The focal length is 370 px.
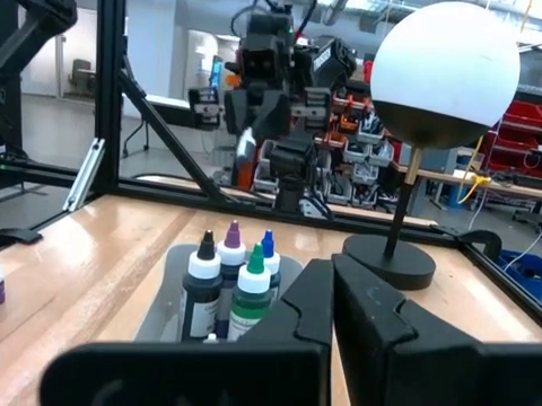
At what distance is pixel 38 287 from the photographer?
0.421 metres

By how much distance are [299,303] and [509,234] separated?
399.3 cm

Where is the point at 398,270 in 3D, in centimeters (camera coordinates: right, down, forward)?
(18.9, 10.0, 53.2)

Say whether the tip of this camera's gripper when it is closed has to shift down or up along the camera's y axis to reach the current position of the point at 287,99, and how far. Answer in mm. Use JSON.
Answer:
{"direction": "up", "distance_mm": 148}

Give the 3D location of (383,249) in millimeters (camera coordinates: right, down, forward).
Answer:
(189, 79, 601)

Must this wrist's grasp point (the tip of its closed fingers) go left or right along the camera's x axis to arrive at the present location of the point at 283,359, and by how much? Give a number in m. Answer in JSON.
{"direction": "left", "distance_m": 0.017}

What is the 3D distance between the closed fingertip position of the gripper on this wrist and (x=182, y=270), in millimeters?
294

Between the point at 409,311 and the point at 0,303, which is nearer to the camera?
the point at 409,311

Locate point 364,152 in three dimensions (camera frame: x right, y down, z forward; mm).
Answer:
(574, -307, 2218)

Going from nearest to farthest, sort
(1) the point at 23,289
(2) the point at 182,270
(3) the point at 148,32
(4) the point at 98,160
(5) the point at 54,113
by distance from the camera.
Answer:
1. (2) the point at 182,270
2. (1) the point at 23,289
3. (4) the point at 98,160
4. (5) the point at 54,113
5. (3) the point at 148,32

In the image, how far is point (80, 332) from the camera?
14.19 inches

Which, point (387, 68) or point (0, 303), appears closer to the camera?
point (0, 303)

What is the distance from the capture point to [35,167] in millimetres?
759

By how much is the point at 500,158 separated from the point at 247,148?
12.784 feet

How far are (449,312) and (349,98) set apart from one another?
191.9cm

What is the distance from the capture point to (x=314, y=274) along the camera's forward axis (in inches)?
3.44

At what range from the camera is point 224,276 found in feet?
1.119

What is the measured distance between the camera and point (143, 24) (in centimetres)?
453.2

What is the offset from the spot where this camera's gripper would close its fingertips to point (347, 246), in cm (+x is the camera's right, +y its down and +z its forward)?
(10.8, 5.3, 48.9)

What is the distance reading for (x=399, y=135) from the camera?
526 millimetres

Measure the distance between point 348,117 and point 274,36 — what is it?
1.869 m

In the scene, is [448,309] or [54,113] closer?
[448,309]

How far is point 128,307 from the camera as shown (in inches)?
16.05

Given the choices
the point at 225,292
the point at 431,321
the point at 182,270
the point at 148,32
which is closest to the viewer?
the point at 431,321

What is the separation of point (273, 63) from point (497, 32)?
0.282 m

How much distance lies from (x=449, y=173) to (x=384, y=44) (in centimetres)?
192.6

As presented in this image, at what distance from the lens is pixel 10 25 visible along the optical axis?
2.596 m
